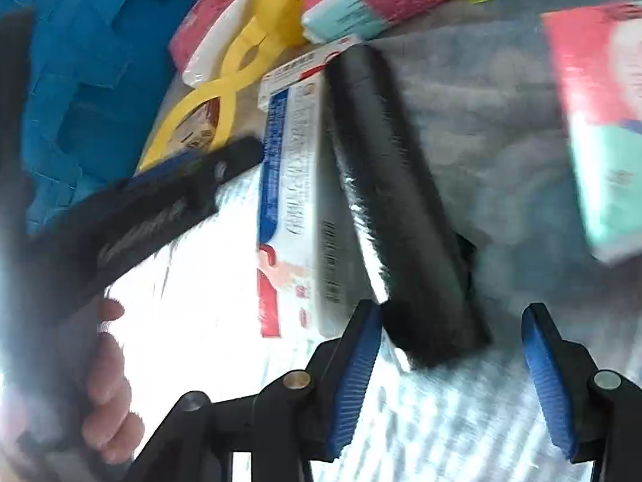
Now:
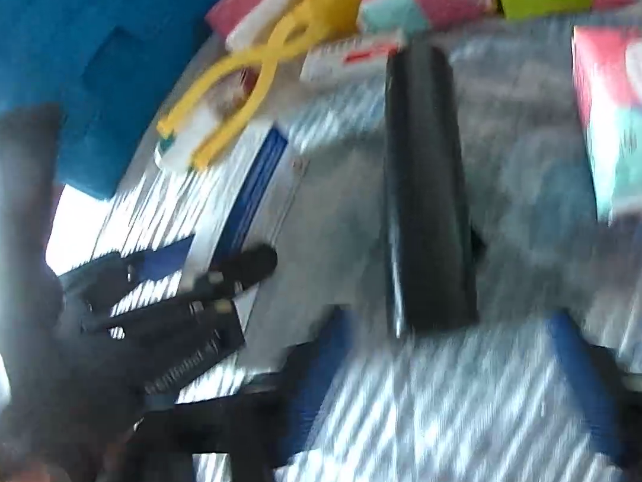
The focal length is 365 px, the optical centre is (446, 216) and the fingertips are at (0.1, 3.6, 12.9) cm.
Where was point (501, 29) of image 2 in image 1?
[467, 17]
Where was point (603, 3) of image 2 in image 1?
out of view
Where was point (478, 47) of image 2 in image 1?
[442, 44]
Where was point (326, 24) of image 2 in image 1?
[279, 41]
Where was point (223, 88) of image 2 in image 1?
[190, 126]
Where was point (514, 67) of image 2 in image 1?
[484, 65]
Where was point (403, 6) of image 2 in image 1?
[350, 7]
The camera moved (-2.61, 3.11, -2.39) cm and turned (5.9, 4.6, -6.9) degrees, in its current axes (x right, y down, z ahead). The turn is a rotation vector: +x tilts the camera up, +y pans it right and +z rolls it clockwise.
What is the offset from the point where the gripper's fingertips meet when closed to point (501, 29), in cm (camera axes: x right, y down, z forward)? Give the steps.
Match in image 1: (467, 17)
Lens distortion: significant, but it mostly cancels in the depth
Without the rotation = (467, 17) rotated by (-5.9, -4.6, 6.9) degrees = (458, 66)
Parallax in x = 458 − 501 = -43 px
Pixels from centre = 458 − 446 = 12 px
Depth = (focal length × move right − pixels from centre × move ahead) / parallax = (365 × (-2.61) − 12 × (-2.39)) / (-43) = (-952.65 − (-28.68)) / (-43) = -923.97 / (-43) = 21.5 cm
Right of the camera ≈ 3.6 cm
Down from the camera ≈ -12.3 cm
Offset = (right, down, depth) − fingertips = (3.6, -12.3, 21.5) − (0.1, 3.6, 12.9) = (3.5, -15.9, 8.6) cm
Between the fingers? no
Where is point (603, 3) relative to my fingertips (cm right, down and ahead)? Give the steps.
Match in image 1: out of view, so can't triangulate
Depth ≈ 19.6 cm
Right of the camera ≈ 10.5 cm
Down from the camera ≈ -14.2 cm
Offset = (right, down, depth) − fingertips = (10.5, -14.2, 19.6) − (0.1, 3.6, 12.9) = (10.4, -17.8, 6.7) cm
Between the fingers? no
